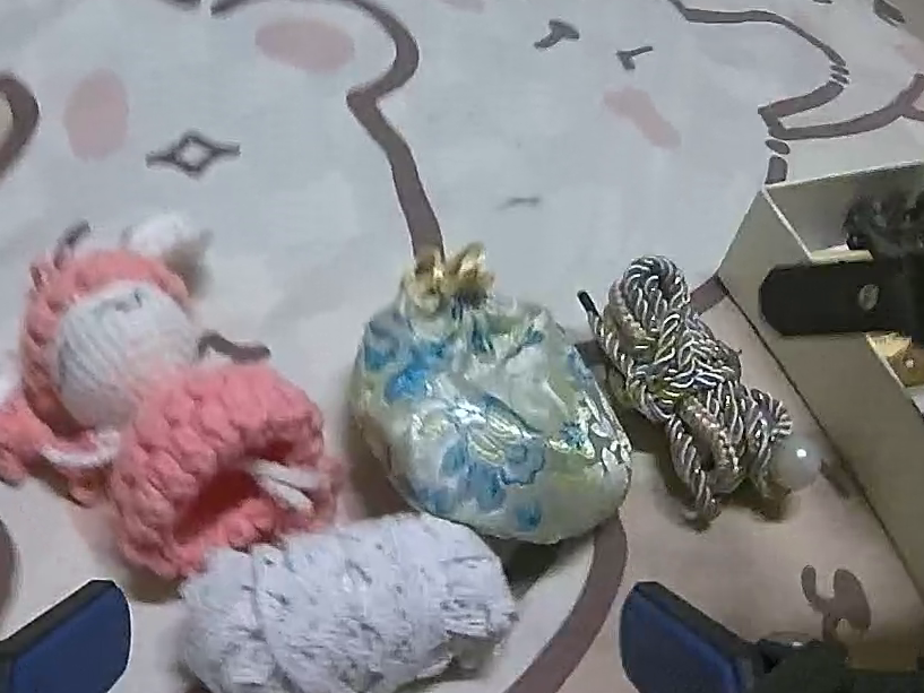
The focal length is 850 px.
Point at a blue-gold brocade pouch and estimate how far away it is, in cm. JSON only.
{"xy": [491, 419], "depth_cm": 21.9}
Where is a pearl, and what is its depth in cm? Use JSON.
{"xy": [799, 464], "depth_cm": 25.4}
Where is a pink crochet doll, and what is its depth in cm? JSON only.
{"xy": [139, 396], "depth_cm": 22.5}
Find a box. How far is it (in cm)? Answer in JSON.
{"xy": [863, 386], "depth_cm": 26.9}
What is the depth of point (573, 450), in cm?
22.8
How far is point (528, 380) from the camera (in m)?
0.235
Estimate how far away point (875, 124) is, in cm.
42.3
